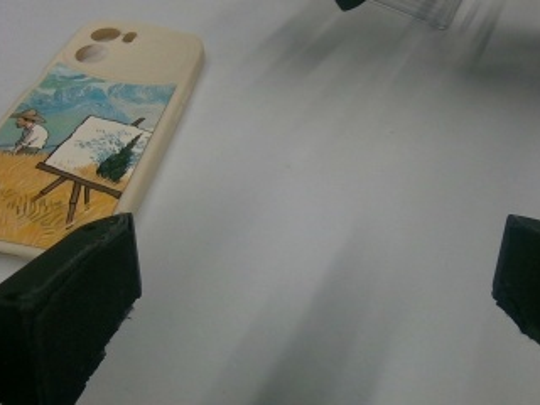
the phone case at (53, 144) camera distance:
0.183 m.
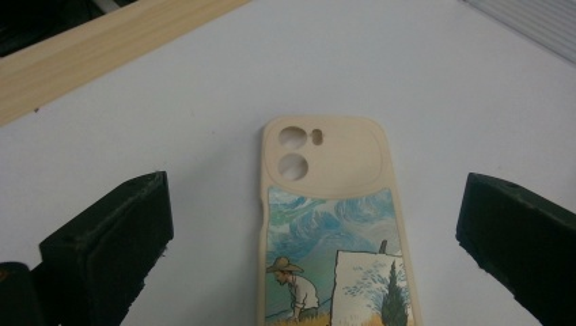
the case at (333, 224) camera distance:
0.161 m.
